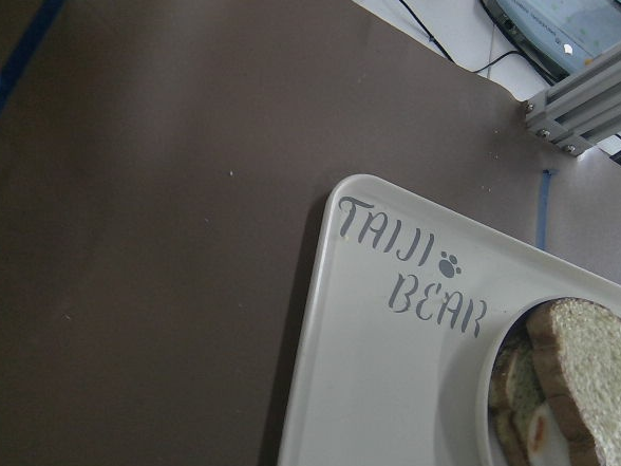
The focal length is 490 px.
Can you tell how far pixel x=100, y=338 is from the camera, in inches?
10.1 inches
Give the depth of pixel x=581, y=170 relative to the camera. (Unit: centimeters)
47.0 centimeters
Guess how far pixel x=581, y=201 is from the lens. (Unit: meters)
0.456 meters
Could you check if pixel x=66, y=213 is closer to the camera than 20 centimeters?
no
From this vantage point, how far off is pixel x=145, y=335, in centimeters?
26.5 centimeters
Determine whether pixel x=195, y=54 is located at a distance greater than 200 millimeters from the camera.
yes
